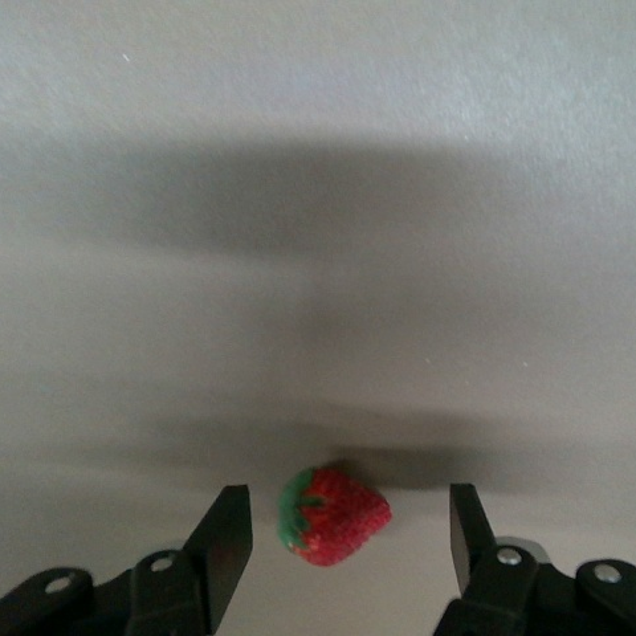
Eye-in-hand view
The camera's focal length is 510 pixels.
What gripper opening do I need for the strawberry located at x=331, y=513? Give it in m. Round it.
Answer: The strawberry located at x=331, y=513: about 0.03 m.
